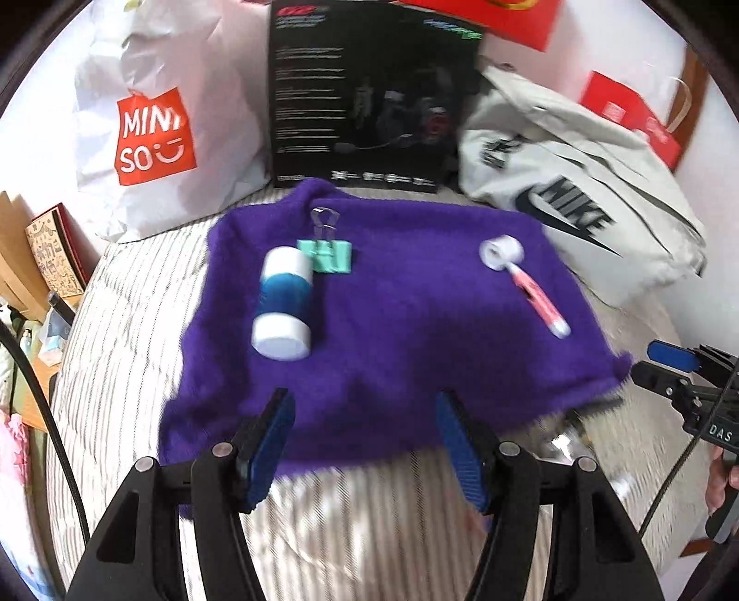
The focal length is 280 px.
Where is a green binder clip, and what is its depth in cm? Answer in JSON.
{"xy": [329, 253], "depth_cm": 22.8}
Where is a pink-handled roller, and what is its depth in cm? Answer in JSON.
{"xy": [501, 253], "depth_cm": 24.5}
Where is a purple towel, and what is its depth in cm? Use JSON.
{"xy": [419, 320], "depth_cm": 22.1}
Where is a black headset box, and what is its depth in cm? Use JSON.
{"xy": [370, 84], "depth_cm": 20.9}
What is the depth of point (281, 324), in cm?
16.7
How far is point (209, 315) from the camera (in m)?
0.170
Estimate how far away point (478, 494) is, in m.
0.061
